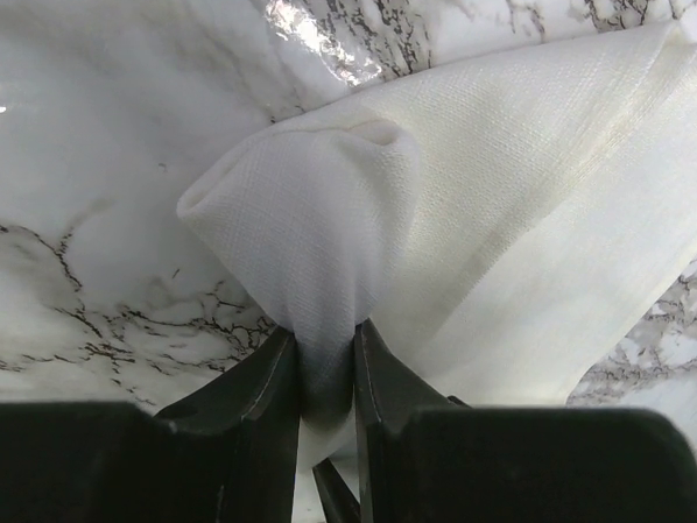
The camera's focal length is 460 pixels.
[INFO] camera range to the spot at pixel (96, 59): 3.7 in.
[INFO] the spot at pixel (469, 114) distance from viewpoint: 5.3 in.
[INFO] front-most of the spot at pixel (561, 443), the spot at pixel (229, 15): The spot at pixel (561, 443).
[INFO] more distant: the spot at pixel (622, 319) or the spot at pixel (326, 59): The spot at pixel (622, 319).
